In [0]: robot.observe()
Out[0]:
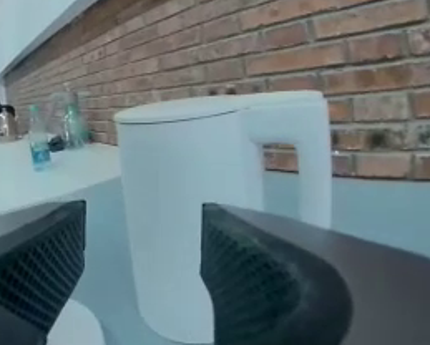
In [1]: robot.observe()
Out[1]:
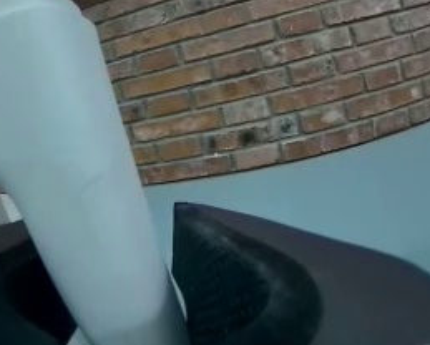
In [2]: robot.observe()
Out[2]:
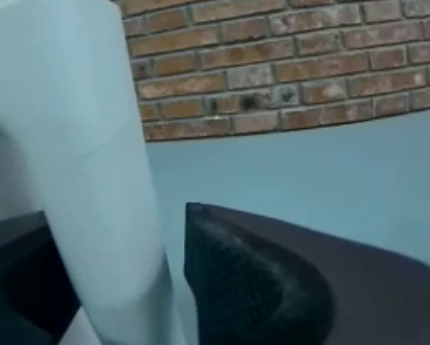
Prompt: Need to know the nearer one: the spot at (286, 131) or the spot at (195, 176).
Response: the spot at (195, 176)

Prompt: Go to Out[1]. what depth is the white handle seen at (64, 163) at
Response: 5.0 centimetres

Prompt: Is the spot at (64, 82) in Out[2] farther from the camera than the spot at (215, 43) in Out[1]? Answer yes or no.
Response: no

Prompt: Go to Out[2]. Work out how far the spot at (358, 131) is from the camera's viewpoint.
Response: 58.6 centimetres

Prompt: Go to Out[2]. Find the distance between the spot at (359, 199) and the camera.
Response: 36.7 centimetres

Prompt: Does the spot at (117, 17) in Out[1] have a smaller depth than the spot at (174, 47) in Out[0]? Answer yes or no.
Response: yes

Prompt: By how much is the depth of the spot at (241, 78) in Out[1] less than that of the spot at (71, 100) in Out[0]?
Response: 36.4 centimetres

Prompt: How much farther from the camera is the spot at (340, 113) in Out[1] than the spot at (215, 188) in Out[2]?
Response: 17.1 centimetres

